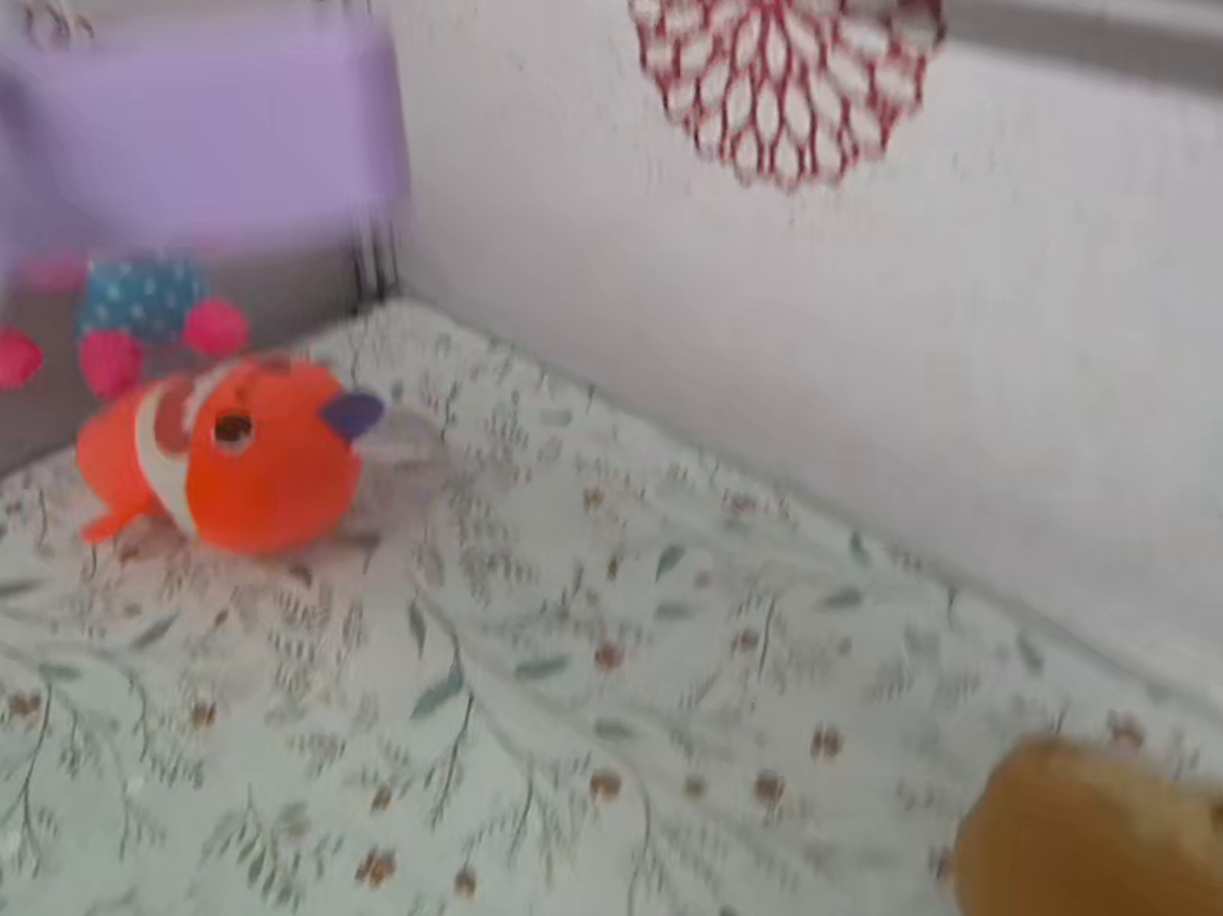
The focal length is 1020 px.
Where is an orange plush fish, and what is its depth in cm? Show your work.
Pixel: (220, 450)
Edges: (221, 548), (237, 358)
Apparent size = √((237 − 221)² + (548 − 358)²) = 191 px
True size ≈ 9.8 cm
Depth = focal length × true size ÷ apparent size = 1020 × 9.8 ÷ 191 = 52.3 cm
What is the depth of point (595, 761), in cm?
48.3
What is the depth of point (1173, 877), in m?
0.329
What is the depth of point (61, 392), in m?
0.696
